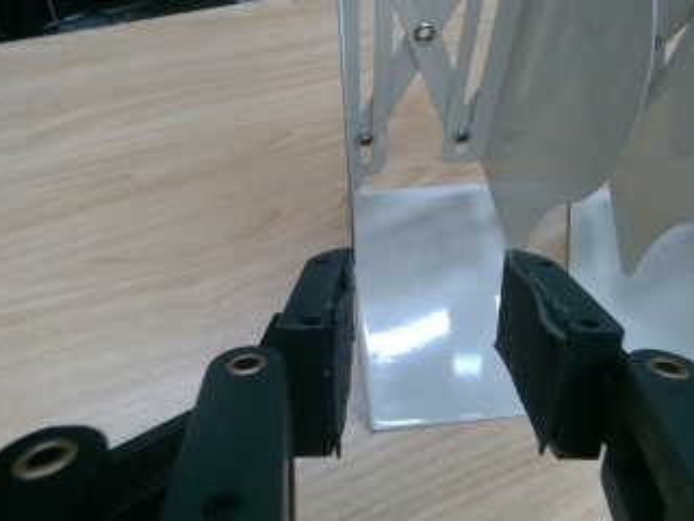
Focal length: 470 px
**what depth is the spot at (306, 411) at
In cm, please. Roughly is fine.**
It's 8 cm away.

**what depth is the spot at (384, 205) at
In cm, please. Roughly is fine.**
It's 27 cm away.

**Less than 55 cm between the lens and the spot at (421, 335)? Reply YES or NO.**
YES

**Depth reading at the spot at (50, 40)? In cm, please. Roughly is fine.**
Somewhere near 37 cm.

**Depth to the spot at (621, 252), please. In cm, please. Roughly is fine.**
The spot at (621, 252) sits about 25 cm away.

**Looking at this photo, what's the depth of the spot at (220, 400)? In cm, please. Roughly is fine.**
Estimated at 6 cm.

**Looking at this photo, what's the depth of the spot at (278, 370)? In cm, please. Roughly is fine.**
I'd estimate 7 cm.

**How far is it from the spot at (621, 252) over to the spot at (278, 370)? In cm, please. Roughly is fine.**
24 cm or so.

